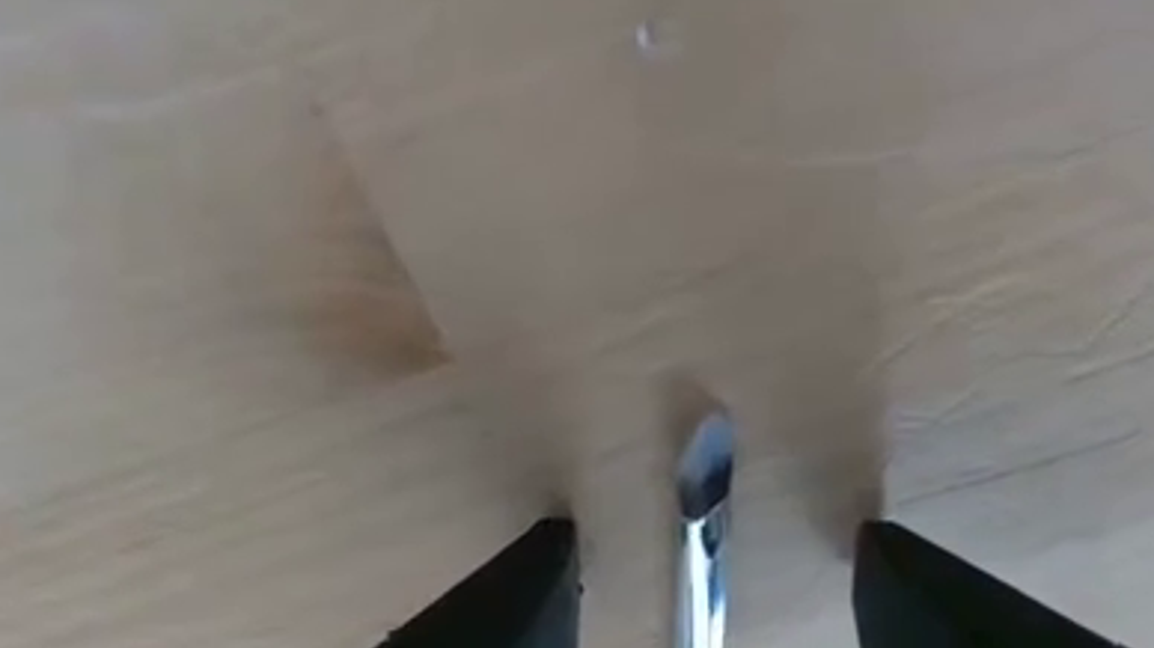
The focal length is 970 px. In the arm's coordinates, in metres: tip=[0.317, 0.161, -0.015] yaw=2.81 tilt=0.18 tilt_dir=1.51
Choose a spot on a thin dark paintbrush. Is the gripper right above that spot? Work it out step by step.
Thin dark paintbrush: at (700, 616)
Spot straight below the gripper: (731, 559)
Offset right in the image ≈ -0.004 m
Offset up in the image ≈ -0.008 m
Image right, in the arm's axes = (cos(yaw), sin(yaw)) = (cos(2.81), sin(2.81)) = (-0.946, 0.326)
Image up, in the arm's axes = (-sin(yaw), cos(yaw)) = (-0.326, -0.946)
Move = offset right * image right + offset up * image up = -0.004 * (-0.946, 0.326) + (-0.008) * (-0.326, -0.946) = (0.006, 0.006) m
Goal = tip + move = (0.317, 0.161) + (0.006, 0.006) = (0.323, 0.167) m
Length of the move = sqrt(0.006^2 + 0.006^2) = 0.008 m
Lined up (within 0.02 m)? 0.008 < 0.02, so yes
